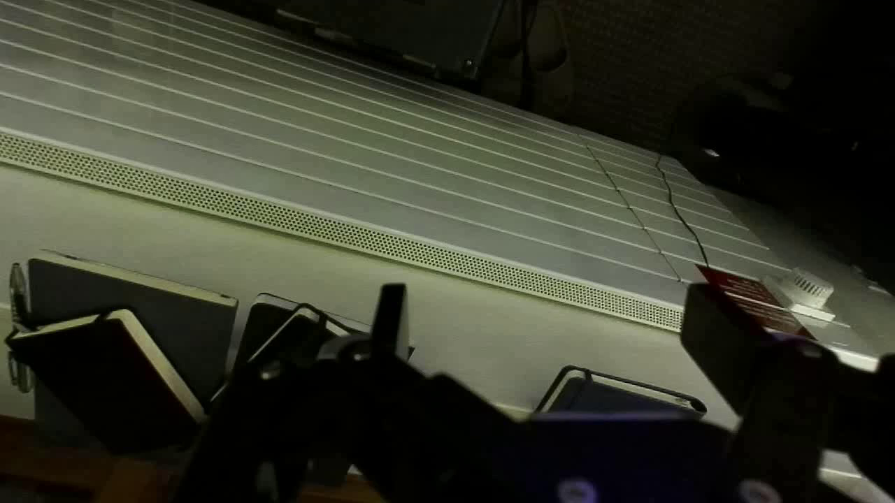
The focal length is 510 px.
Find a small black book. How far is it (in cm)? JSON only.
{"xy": [94, 357], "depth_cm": 39.0}
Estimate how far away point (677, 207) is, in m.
1.008
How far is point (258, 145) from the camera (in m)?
0.644
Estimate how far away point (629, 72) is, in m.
1.284
